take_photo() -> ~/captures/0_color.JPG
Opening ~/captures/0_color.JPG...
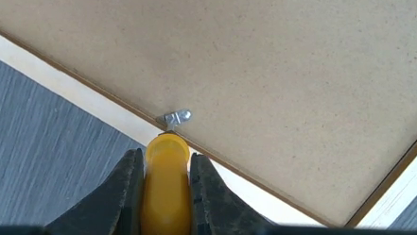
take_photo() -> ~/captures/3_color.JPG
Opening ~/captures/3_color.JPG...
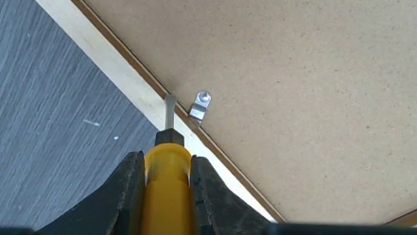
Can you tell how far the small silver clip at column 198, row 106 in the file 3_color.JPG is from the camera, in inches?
Around 8.8 inches.
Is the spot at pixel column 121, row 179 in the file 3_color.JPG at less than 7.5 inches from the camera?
Yes
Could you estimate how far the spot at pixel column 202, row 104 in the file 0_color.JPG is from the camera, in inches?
The spot at pixel column 202, row 104 in the file 0_color.JPG sits about 9.5 inches away.
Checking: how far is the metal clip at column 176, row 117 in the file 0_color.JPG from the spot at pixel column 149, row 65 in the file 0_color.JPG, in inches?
Estimated: 1.4 inches.
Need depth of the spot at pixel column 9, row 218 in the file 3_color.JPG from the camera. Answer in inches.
Looks like 11.6 inches.
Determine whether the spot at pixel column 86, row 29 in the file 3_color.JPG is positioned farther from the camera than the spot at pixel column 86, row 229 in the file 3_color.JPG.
Yes
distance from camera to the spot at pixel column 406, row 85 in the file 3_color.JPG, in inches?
It's about 7.9 inches away.
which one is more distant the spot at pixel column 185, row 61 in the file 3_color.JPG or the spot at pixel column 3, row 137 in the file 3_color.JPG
That would be the spot at pixel column 3, row 137 in the file 3_color.JPG.
